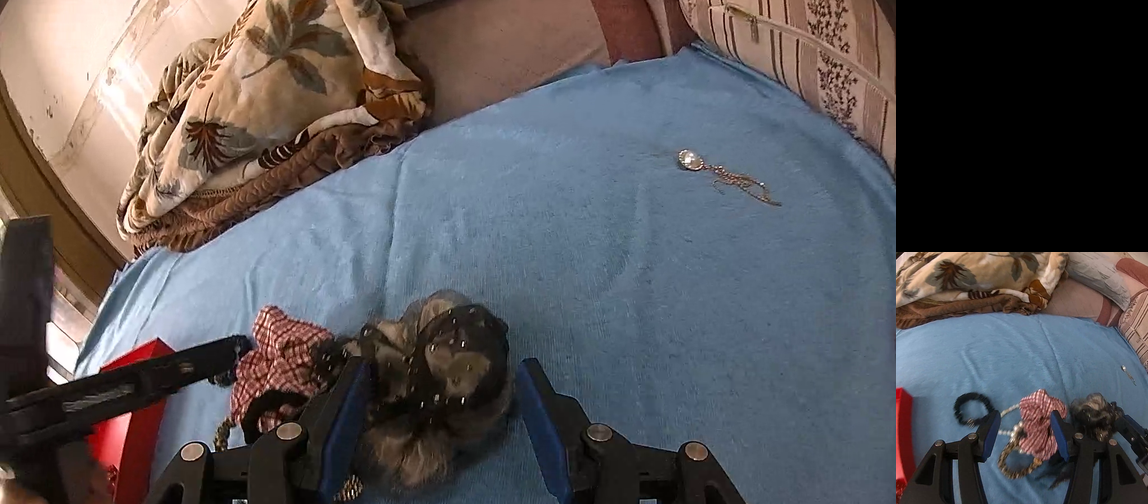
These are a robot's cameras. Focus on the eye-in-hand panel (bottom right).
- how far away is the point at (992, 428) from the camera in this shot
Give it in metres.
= 0.088
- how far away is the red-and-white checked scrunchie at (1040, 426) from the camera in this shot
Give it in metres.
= 0.128
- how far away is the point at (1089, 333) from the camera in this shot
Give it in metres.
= 0.325
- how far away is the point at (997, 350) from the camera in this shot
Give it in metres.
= 0.221
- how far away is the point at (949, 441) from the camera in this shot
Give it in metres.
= 0.125
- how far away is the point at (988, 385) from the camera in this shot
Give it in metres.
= 0.181
